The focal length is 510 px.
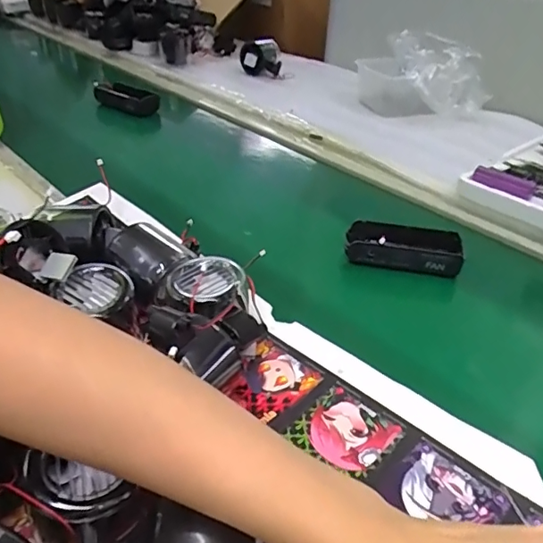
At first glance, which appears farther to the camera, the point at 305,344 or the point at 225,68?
the point at 225,68

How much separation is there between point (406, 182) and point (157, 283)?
357 millimetres

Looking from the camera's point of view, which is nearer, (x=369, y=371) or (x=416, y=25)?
(x=369, y=371)

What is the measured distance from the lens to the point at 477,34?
1085 mm

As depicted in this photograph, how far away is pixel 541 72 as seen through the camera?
1201mm

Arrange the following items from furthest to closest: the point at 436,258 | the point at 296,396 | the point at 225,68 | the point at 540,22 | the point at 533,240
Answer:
1. the point at 540,22
2. the point at 225,68
3. the point at 533,240
4. the point at 436,258
5. the point at 296,396

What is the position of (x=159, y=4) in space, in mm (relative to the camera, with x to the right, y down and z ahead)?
(-218, -518, 989)

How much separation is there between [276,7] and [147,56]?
0.282m

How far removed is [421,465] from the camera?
0.978ft

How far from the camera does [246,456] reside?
193 mm

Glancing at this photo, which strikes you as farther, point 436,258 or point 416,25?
point 416,25

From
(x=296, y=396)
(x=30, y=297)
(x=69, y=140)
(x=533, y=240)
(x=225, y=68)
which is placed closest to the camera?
(x=30, y=297)

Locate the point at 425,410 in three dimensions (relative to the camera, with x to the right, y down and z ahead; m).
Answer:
(0.100, 0.090, 0.330)

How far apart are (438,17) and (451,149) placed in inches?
18.14

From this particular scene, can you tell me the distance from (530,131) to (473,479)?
0.570m

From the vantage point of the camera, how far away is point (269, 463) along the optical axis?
195 mm

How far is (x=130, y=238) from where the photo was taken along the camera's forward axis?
392 millimetres

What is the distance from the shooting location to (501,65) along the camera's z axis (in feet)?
3.786

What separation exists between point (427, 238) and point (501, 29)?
84.1 cm

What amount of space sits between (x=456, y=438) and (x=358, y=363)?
3.16 inches

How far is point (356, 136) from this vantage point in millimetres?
819

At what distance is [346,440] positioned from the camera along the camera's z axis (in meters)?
0.313

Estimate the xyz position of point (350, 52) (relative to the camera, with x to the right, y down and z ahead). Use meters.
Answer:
(0.154, -0.428, 0.994)
